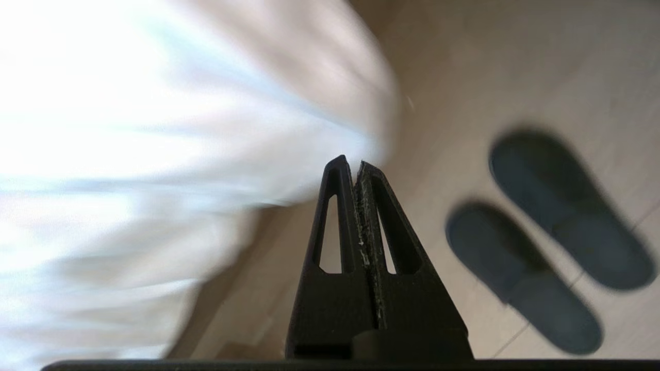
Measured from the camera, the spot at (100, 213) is 230 mm away.
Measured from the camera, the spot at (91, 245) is 235 mm away.
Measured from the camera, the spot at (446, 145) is 591 mm away.
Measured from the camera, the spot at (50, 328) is 313 mm away.
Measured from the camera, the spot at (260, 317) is 839 mm away.
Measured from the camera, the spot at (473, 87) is 565 mm away.
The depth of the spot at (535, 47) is 520 mm.
